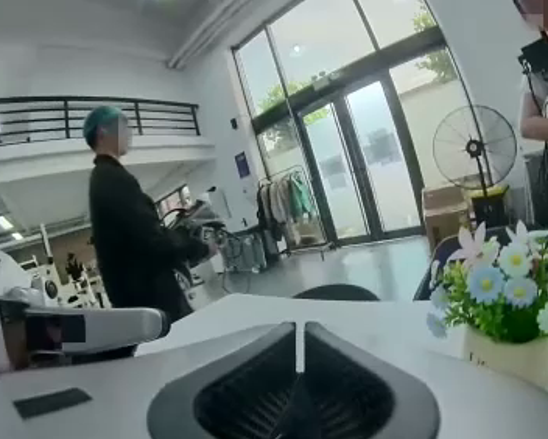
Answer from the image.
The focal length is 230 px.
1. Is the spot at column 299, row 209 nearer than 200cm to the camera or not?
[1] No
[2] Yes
1
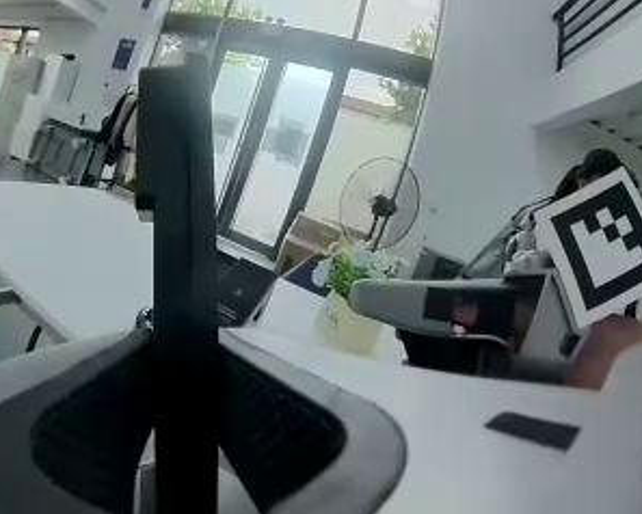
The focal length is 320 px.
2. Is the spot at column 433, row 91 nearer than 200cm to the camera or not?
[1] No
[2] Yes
1
